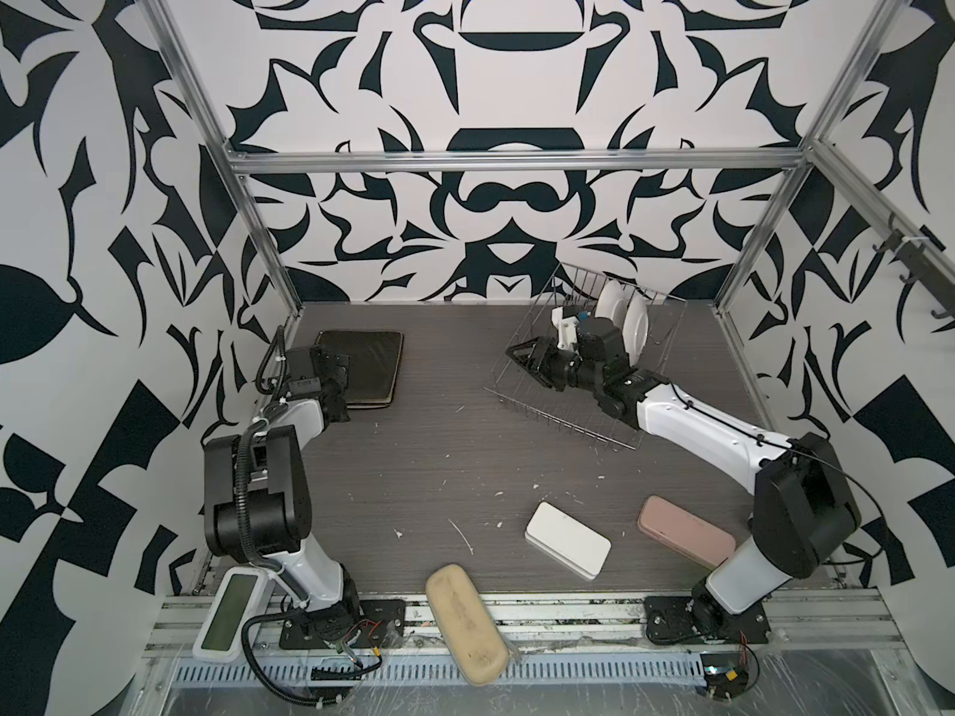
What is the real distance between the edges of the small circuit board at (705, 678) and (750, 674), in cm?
7.1
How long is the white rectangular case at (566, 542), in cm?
14.3
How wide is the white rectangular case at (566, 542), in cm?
7.9
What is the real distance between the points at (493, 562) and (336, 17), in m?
0.999
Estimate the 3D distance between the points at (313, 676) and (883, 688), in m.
0.896
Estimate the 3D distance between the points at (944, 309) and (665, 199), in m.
0.562
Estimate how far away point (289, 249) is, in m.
1.160
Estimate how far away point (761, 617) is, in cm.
75.6
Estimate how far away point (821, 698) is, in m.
0.692
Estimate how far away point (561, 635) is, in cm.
74.5
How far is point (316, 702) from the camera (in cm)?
67.6
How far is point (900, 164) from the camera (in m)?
0.751
